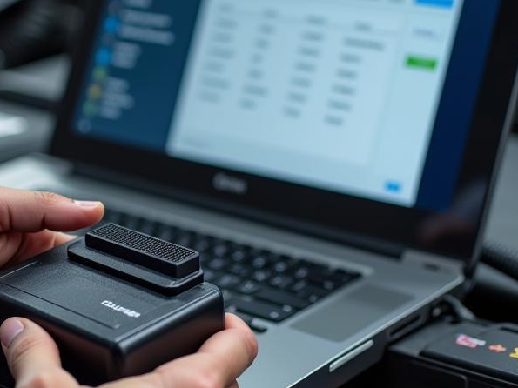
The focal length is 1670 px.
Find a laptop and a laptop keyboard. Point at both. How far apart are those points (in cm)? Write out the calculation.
Laptop: at (306, 92), depth ~ 124.2 cm
Laptop keyboard: at (251, 272), depth ~ 117.6 cm
Gap in the image plane ~ 14.1 cm
Depth gap = 124.2 - 117.6 = 6.6 cm
Straight-line distance = sqrt(gap in the image plane**2 + depth gap**2) = sqrt(14.1**2 + 6.6**2) = 15.6 cm
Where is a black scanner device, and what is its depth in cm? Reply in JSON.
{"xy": [99, 309], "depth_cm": 95.6}
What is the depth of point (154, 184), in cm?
132.7
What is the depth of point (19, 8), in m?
1.863
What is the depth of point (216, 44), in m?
1.297
